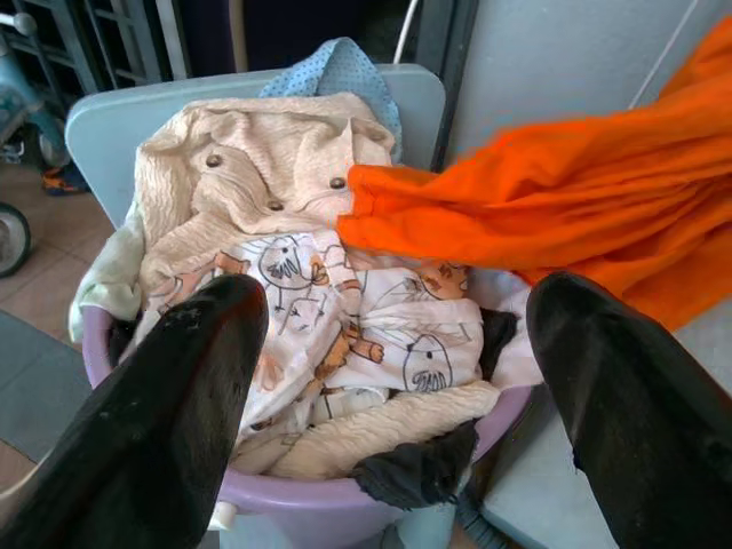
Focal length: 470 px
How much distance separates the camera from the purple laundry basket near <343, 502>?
Roughly 0.241 meters.
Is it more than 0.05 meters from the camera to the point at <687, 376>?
yes
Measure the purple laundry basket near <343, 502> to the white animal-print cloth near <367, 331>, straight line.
0.109 meters or so.
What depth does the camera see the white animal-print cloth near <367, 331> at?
Depth: 0.314 meters.
